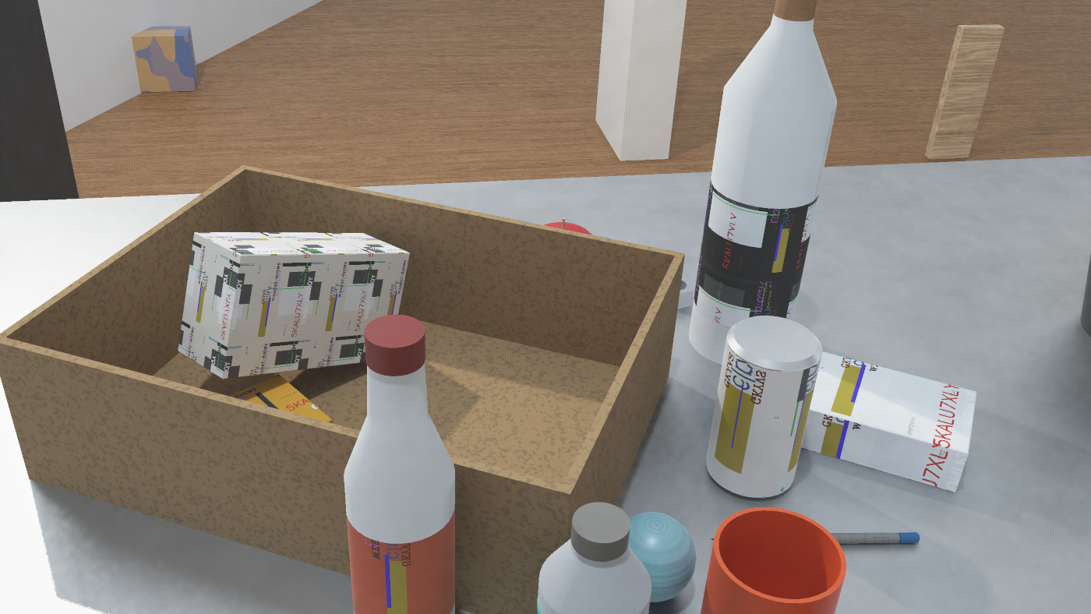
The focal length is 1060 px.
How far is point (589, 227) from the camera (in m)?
1.12
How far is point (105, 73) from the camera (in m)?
3.59
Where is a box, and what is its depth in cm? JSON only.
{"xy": [890, 421], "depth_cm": 79.8}
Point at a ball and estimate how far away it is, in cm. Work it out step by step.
Position in the image: (663, 552)
Opposite edges: (648, 512), (679, 592)
Span in pixels = sqrt((679 - 648)^2 + (592 - 512)^2) = 86 px
True span: about 5.2 cm
Depth = focal length * true span / span in pixels = 1060 * 5.2 / 86 = 64.1 cm
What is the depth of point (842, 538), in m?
0.74
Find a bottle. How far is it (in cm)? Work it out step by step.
Position in the image: (764, 180)
Opposite edges: (711, 174), (819, 189)
Span in pixels = sqrt((819 - 711)^2 + (189 - 174)^2) = 109 px
True span: about 8.6 cm
Depth = focal length * true span / span in pixels = 1060 * 8.6 / 109 = 83.6 cm
